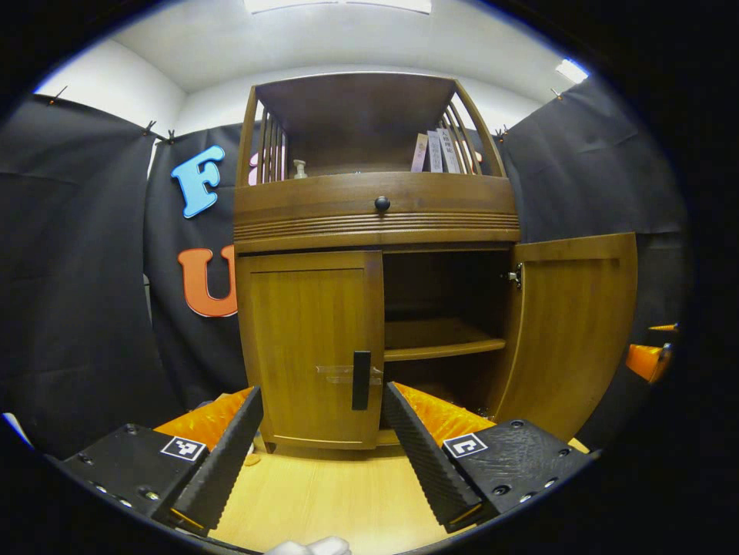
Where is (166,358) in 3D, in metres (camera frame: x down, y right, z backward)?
(0.401, -0.852, -0.735)

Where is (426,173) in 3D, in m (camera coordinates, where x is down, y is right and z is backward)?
(-0.221, 0.115, -0.424)

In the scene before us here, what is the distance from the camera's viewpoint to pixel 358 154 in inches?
30.61

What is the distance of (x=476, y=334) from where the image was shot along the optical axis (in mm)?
518

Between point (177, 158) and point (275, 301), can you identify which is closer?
point (275, 301)

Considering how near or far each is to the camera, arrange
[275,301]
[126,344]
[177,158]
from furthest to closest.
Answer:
[177,158]
[126,344]
[275,301]

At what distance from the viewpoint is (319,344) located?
0.417m

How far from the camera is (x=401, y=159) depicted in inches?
30.94

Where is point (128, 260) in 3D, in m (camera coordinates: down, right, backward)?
(-0.083, -0.910, -0.598)

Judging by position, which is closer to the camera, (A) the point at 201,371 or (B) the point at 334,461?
(B) the point at 334,461

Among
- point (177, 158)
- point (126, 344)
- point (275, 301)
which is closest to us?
point (275, 301)

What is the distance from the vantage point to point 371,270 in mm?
421

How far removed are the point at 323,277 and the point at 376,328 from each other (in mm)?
137

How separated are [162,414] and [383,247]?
3.748 ft

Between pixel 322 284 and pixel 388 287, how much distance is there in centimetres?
39.3

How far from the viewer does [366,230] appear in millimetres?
416

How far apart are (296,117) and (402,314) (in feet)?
2.613

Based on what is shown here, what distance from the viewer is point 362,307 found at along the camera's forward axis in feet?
1.381

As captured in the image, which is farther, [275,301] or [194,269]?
[194,269]

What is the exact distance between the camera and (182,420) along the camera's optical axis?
0.239ft

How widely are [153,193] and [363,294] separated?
42.15 inches

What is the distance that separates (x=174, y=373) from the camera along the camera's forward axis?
743 mm

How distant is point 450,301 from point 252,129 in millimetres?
800
